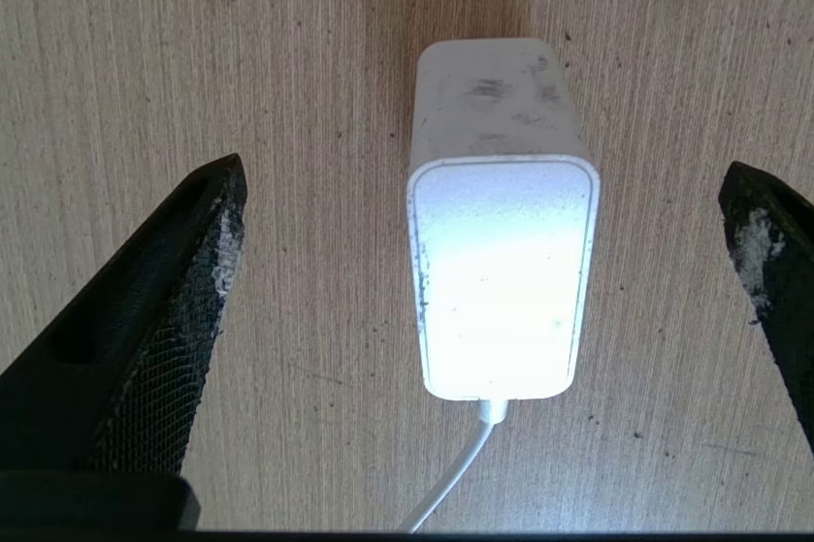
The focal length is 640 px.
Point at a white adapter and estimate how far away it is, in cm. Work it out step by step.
Position in the image: (502, 191)
Endpoints: (408, 219), (595, 219)
Span in the image = 595 - 408 = 187 px
Physical span ≈ 2.5 cm
Depth = focal length × physical span / span in the image = 640 × 2.5 / 187 = 8.6 cm
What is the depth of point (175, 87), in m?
0.144
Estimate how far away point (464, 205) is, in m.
0.084
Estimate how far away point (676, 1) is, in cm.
13.8
